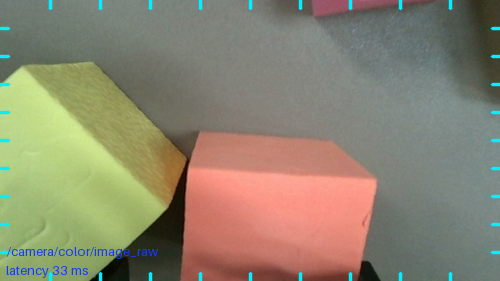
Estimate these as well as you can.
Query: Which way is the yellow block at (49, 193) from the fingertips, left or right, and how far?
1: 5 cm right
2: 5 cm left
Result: 2
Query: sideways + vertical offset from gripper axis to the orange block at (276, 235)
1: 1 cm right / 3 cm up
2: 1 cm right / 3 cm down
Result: 1
